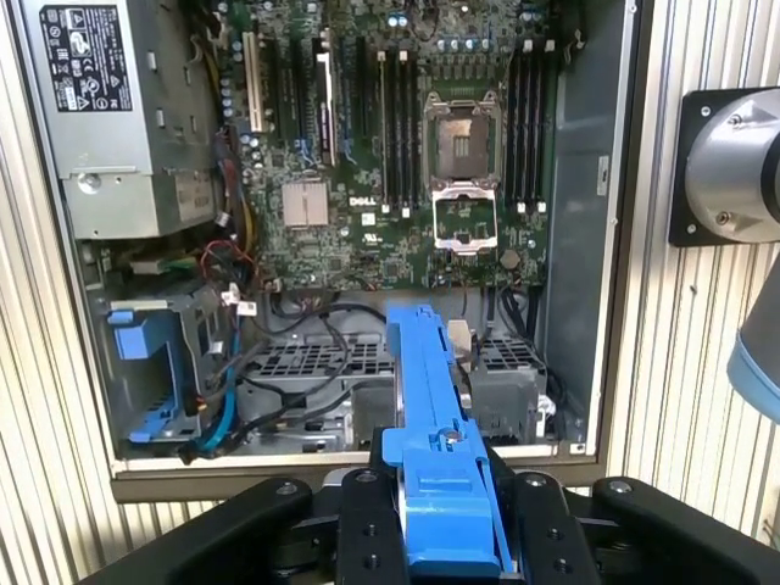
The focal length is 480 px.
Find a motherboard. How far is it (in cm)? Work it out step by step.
Position in the image: (391, 124)
Endpoints: (235, 145), (553, 145)
Size in the image = 553 - 235 = 318 px
Physical size ≈ 31.6 cm
Distance = focal length × physical size / size in the image = 480 × 31.6 / 318 = 47.7 cm
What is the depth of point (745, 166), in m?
0.44
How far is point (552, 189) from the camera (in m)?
0.49
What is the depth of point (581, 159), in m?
0.42
